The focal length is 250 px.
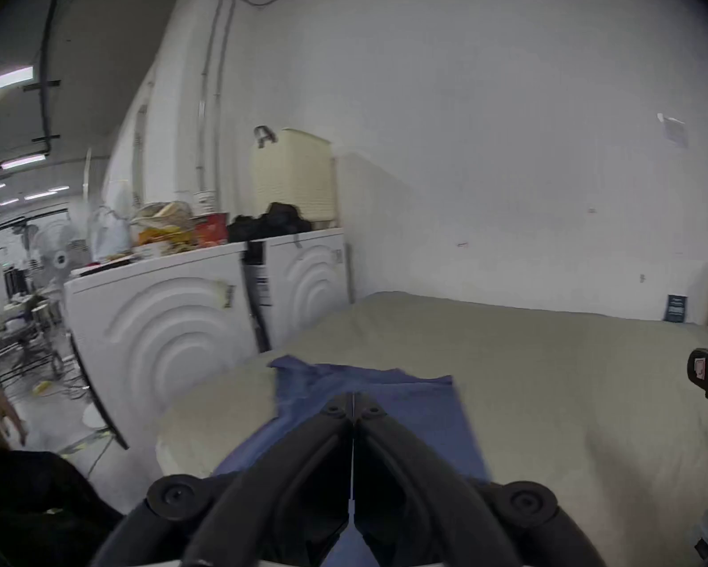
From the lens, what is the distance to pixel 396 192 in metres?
1.23

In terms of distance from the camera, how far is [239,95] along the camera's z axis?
4.733ft

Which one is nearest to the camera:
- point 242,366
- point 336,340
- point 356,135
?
point 242,366

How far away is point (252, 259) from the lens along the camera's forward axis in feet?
2.81

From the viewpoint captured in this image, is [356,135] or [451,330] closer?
[451,330]

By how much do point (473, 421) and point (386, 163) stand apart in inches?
47.68

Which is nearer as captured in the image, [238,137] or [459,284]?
[459,284]

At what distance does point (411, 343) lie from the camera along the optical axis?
73.6 cm

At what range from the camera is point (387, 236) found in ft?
4.31

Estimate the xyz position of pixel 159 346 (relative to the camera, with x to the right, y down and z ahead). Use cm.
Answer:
(-51.0, 16.3, 52.0)

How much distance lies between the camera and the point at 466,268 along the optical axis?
3.734ft

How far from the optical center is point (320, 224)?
4.146ft

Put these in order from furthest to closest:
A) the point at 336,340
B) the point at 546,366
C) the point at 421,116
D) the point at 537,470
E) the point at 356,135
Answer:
the point at 356,135 → the point at 421,116 → the point at 336,340 → the point at 546,366 → the point at 537,470

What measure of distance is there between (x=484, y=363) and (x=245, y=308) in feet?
2.41

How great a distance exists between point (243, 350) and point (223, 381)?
0.19m

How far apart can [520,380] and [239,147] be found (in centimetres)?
200.5

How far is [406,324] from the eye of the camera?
88.8 centimetres

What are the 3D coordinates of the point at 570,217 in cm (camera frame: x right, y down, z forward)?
(96.0, -30.2, 82.7)

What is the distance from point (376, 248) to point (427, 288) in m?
0.35

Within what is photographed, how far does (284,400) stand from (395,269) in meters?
0.97

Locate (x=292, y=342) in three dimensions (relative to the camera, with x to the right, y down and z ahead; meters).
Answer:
(-0.198, 0.187, 0.781)

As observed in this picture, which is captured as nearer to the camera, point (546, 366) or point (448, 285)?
point (546, 366)

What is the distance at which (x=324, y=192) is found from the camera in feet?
4.11
